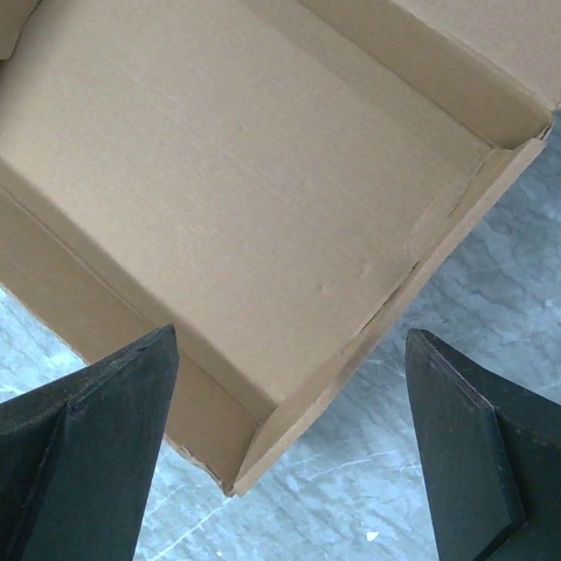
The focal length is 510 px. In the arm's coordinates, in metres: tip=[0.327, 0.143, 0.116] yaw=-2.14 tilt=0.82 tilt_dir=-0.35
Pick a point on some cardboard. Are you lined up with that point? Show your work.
Cardboard: at (220, 166)
Spot straight below the gripper: (348, 299)
Gap right in the picture ≈ -0.066 m
Gap up in the picture ≈ 0.067 m
Picture right, in the arm's axes = (cos(yaw), sin(yaw)) = (cos(-2.14), sin(-2.14)) = (-0.539, -0.842)
Picture up, in the arm's axes = (-sin(yaw), cos(yaw)) = (0.842, -0.539)
Move = gap right × picture right + gap up × picture up = -0.066 × (-0.539, -0.842) + 0.067 × (0.842, -0.539) = (0.092, 0.019) m
Target = tip + move = (0.327, 0.143) + (0.092, 0.019) = (0.419, 0.162) m
Length of the move = √(0.092² + 0.019²) = 0.094 m
Lined up (within 0.02 m)? 0.094 ≥ 0.02, so no
